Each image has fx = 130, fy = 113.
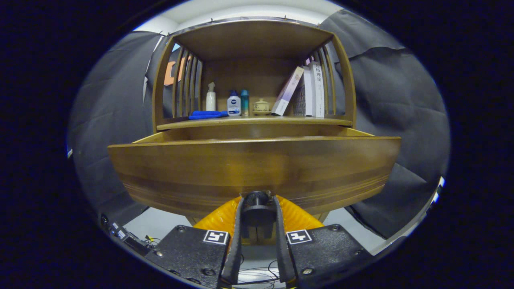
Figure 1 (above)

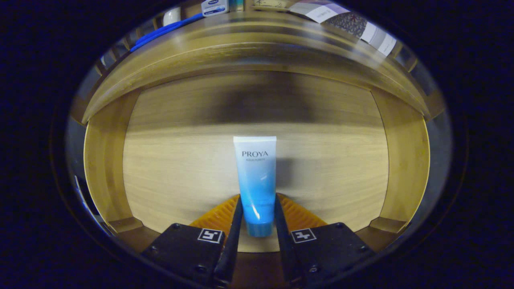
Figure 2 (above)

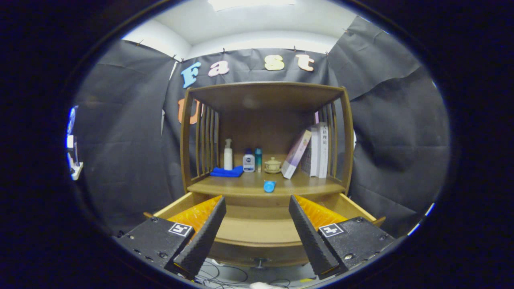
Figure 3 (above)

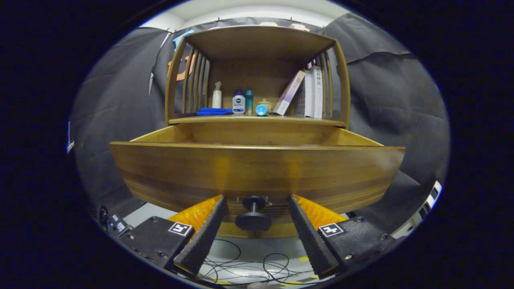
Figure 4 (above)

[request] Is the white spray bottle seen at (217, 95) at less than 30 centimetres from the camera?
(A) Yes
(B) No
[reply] (B)
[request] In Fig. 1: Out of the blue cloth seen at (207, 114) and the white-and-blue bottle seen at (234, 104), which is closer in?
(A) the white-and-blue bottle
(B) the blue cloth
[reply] (B)
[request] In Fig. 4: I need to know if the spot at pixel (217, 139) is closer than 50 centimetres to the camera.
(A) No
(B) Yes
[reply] (B)
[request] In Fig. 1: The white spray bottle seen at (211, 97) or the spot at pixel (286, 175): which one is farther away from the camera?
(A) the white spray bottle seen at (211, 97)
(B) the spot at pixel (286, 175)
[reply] (A)
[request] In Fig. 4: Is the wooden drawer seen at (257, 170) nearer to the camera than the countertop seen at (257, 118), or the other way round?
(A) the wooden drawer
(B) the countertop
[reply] (A)
